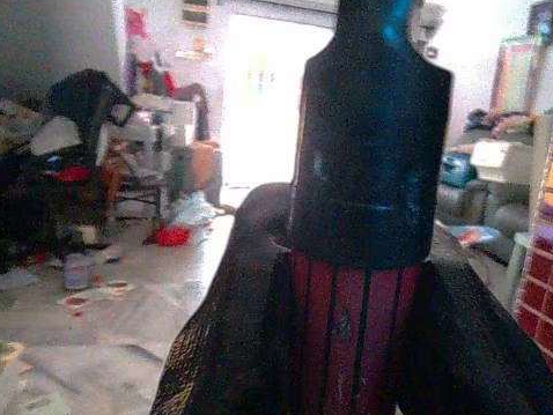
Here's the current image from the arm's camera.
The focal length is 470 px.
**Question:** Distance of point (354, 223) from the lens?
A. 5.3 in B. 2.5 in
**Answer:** B. 2.5 in

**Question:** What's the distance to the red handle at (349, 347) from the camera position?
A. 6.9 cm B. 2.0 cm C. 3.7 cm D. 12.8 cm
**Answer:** A. 6.9 cm

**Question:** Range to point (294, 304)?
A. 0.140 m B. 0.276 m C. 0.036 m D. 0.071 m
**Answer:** D. 0.071 m

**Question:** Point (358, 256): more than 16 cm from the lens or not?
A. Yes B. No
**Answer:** B. No

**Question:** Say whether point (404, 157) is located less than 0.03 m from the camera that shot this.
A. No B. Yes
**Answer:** A. No

